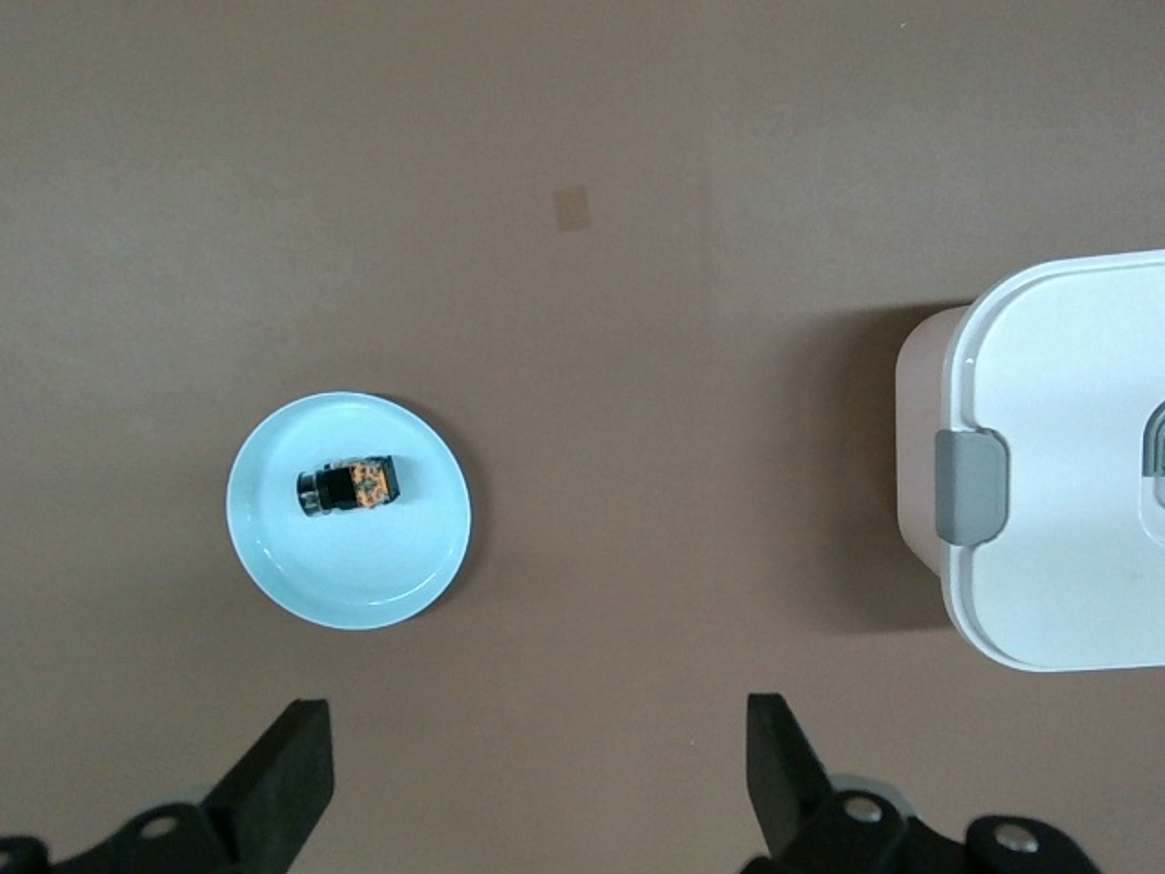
The pale blue plate located at (x=357, y=569) is roughly 18.6 cm across.
In camera coordinates, the pale blue plate located at (x=357, y=569) has a depth of 55.5 cm.
